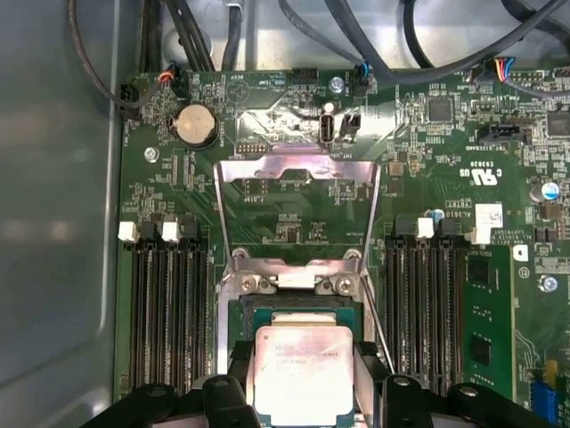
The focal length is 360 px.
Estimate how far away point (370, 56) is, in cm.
14.9
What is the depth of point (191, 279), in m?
0.173
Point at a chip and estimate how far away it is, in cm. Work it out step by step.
Position in the image: (438, 106)
Edge pixels: (428, 110), (451, 110)
Size in pixels = 451 − 428 = 23 px
Real size ≈ 1.1 cm
Distance from the camera = focal length × real size / size in pixels = 360 × 1.1 / 23 = 17.2 cm
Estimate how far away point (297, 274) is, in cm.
16.6
